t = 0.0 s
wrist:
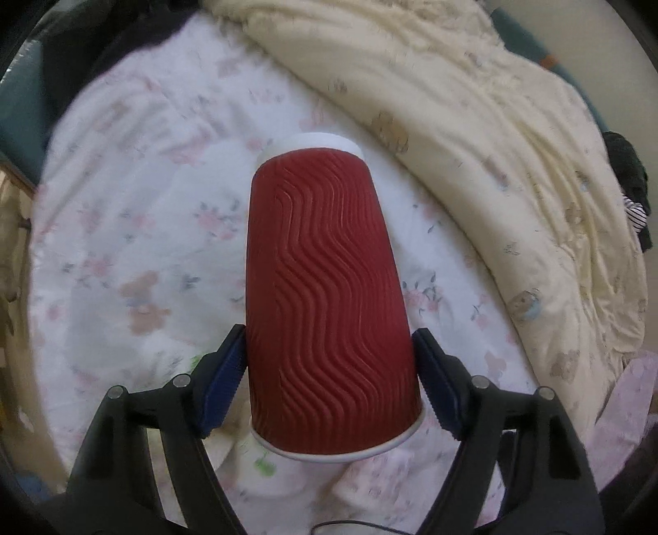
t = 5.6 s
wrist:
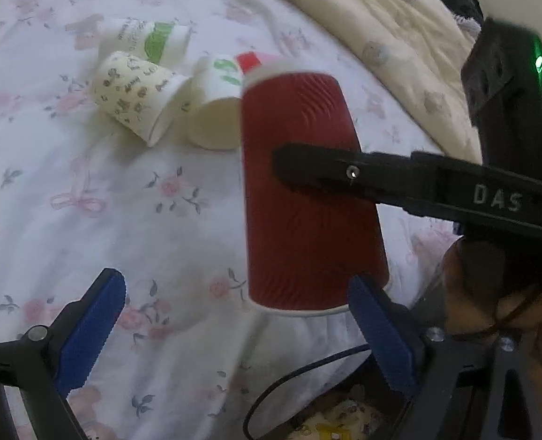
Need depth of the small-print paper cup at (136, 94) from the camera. 188 millimetres
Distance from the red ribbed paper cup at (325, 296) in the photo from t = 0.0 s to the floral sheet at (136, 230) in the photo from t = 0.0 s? 255 millimetres
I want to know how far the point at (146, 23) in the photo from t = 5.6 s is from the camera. 208 millimetres
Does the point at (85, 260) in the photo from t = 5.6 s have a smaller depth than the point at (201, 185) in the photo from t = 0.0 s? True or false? true
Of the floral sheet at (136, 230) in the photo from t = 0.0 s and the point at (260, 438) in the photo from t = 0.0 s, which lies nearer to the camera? the point at (260, 438) in the photo from t = 0.0 s
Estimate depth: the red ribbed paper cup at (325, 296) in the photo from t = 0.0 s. 87 millimetres
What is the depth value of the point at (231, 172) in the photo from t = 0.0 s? 264 millimetres
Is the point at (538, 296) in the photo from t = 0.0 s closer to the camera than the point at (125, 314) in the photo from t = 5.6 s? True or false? false
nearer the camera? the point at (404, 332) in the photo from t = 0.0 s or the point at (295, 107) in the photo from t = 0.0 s the point at (404, 332) in the photo from t = 0.0 s
